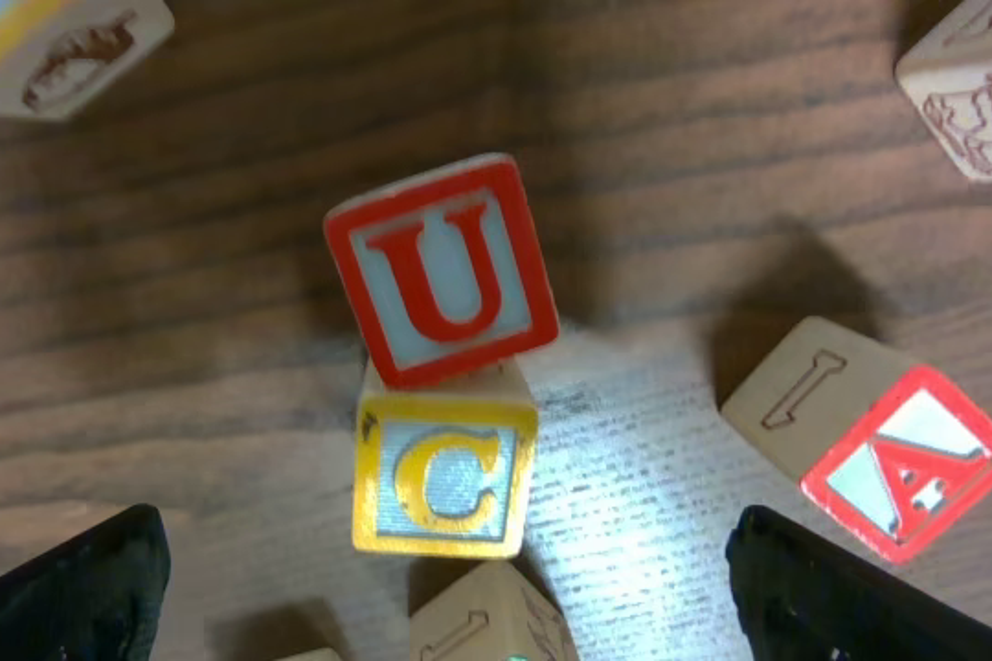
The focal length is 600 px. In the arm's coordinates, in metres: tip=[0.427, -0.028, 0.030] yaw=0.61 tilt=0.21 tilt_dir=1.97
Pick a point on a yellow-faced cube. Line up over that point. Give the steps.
Yellow-faced cube: pixel (445, 434)
Going straight down, the gripper lands at: (435, 517)
Error right in the picture ~ 0.001 m
Error up in the picture ~ 0.016 m
Picture right, in the arm's axes = (cos(yaw), sin(yaw)) = (cos(0.61), sin(0.61)) = (0.820, 0.573)
Picture up, in the arm's axes = (-sin(yaw), cos(yaw)) = (-0.573, 0.820)
Move = error right * picture right + error up * picture up = 0.001 * (0.820, 0.573) + 0.016 * (-0.573, 0.820) = (-0.008, 0.014) m
New position = tip + move = (0.427, -0.028) + (-0.008, 0.014) = (0.419, -0.014) m
Length of the move = sqrt((-0.008)**2 + 0.014**2) = 0.016 m
Already lined up (within 0.02 m)? 0.016 < 0.02, so yes
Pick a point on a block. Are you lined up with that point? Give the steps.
Block: pixel (893, 452)
Going straight down, the gripper lands at: (435, 517)
Error right in the picture ~ 0.079 m
Error up in the picture ~ 0.012 m
Picture right, in the arm's axes = (cos(yaw), sin(yaw)) = (cos(0.61), sin(0.61)) = (0.820, 0.573)
Picture up, in the arm's axes = (-sin(yaw), cos(yaw)) = (-0.573, 0.820)
Move = error right * picture right + error up * picture up = 0.079 * (0.820, 0.573) + 0.012 * (-0.573, 0.820) = (0.058, 0.055) m
New position = tip + move = (0.427, -0.028) + (0.058, 0.055) = (0.485, 0.027) m
Length of the move = sqrt(0.058**2 + 0.055**2) = 0.080 m
Lined up (within 0.02 m)? 0.080 >= 0.02, so no
